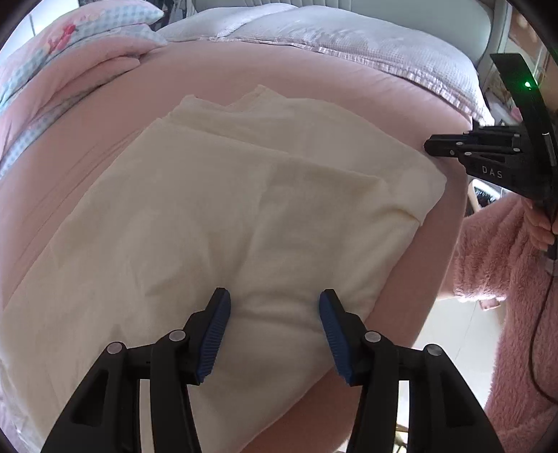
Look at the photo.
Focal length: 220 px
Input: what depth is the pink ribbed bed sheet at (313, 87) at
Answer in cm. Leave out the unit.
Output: 25.6
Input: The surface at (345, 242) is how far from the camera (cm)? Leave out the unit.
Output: 13.3
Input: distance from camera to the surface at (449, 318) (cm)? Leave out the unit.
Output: 68.4
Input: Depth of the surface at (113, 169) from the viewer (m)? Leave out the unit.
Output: 0.164
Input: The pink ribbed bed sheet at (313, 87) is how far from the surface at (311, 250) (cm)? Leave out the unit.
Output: 24.3
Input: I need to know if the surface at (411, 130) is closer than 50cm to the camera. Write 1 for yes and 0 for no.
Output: 1
